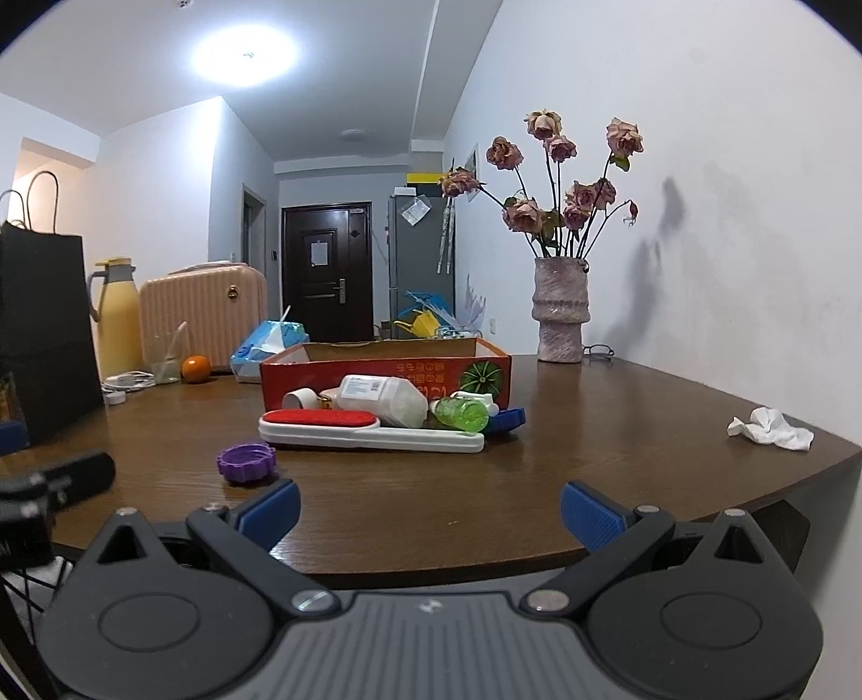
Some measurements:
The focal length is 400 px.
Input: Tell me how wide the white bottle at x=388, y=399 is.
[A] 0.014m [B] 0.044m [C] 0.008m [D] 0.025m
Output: B
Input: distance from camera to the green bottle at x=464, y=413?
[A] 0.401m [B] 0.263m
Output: A
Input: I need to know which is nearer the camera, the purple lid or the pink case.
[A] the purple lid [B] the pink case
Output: A
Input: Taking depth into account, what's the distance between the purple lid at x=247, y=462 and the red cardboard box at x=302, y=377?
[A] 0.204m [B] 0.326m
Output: A
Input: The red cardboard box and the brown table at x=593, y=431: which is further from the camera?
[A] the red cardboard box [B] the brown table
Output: A
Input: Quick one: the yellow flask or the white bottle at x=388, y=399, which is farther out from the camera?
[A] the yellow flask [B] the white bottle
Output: A
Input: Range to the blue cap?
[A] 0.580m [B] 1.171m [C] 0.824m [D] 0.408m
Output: D
